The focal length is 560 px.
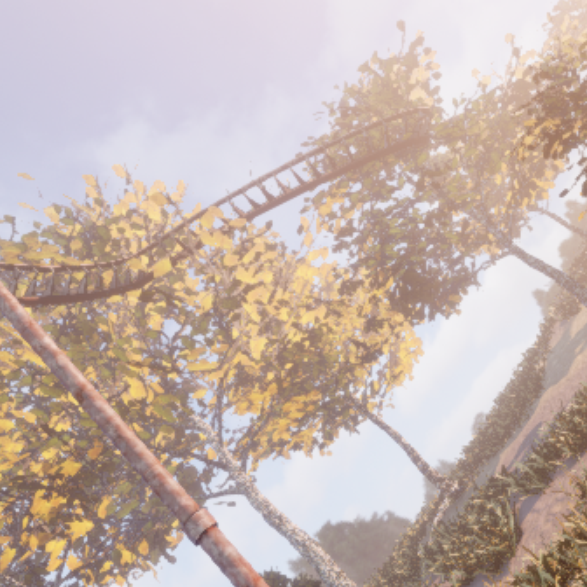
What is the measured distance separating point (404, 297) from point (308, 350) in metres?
7.63

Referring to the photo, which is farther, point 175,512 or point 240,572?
point 175,512

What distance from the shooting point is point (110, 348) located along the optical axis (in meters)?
28.2

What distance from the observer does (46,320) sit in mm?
33084

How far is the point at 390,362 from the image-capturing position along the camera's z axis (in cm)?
4054

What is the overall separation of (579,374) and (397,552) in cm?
1830

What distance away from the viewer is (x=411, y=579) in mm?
27101

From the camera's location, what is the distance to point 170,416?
28.5m

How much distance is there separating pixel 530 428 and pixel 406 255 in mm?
12487

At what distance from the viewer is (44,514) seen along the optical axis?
93.4 feet

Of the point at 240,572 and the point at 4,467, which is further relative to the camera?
the point at 4,467

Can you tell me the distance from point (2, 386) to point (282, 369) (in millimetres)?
15771

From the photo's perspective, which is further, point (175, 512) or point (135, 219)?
point (135, 219)

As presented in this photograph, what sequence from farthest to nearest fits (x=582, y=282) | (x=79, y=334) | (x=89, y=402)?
(x=582, y=282)
(x=79, y=334)
(x=89, y=402)

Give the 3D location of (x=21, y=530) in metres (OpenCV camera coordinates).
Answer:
(-13.89, 12.25, 28.70)

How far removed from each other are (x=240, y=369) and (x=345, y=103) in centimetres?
1907

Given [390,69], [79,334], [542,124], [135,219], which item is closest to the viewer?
[542,124]

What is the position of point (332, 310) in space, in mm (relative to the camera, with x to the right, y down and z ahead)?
(2610, 1176, 35829)

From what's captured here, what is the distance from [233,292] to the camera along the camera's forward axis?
31849mm

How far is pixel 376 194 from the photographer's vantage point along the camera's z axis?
3114 cm

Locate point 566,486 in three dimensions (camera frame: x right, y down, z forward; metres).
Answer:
(8.46, 5.98, 16.42)

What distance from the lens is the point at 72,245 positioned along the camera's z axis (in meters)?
31.3

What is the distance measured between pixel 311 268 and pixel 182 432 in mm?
14312
